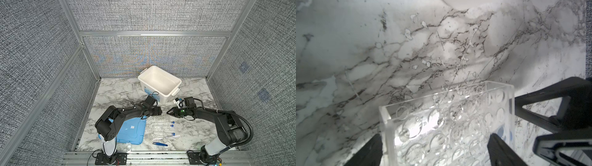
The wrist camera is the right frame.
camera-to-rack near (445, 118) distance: 14 cm
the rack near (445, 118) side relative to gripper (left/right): right
